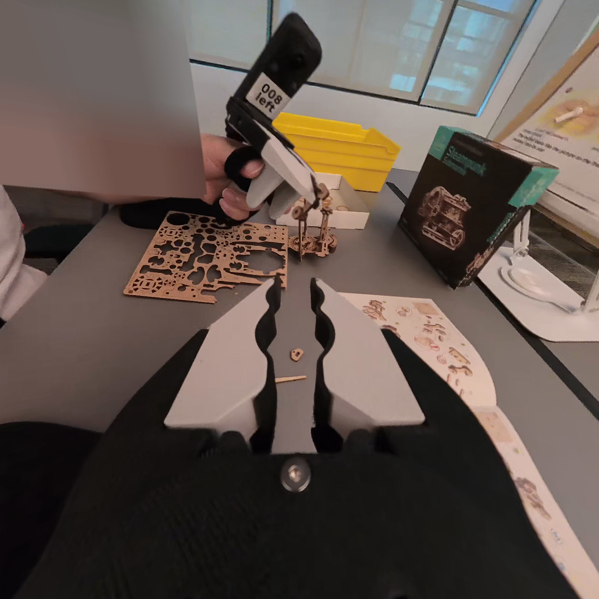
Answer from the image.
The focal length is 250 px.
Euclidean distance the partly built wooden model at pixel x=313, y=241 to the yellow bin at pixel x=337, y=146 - 11.0 in.
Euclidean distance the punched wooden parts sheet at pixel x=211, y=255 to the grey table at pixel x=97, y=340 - 6.4 in.
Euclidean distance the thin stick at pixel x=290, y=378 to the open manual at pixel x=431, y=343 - 6.4 in.
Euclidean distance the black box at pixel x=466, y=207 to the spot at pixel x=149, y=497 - 16.9 in.
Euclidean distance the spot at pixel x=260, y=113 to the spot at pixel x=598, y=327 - 21.1 in.
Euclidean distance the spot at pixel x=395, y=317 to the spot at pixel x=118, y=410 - 11.5 in.
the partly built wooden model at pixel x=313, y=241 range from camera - 15.3 in.
